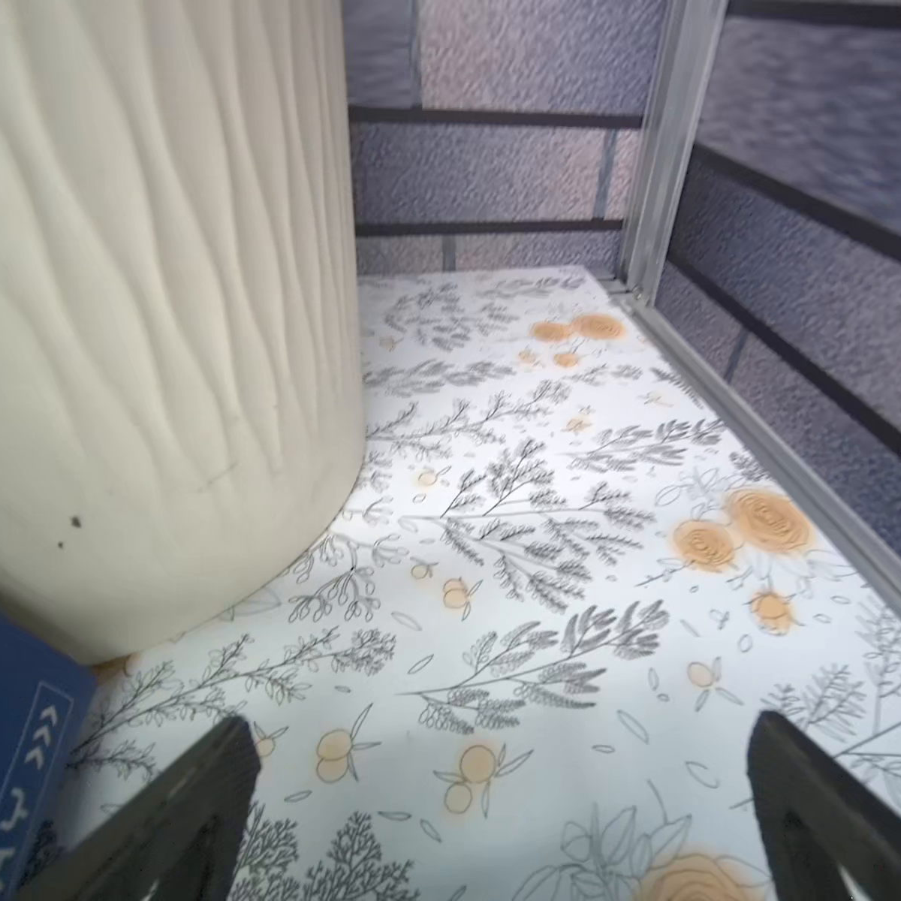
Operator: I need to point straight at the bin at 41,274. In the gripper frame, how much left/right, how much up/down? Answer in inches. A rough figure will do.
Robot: Move the gripper 4 inches to the left and 3 inches up.
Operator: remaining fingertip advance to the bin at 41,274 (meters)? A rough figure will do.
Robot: That'd be 0.05 meters.
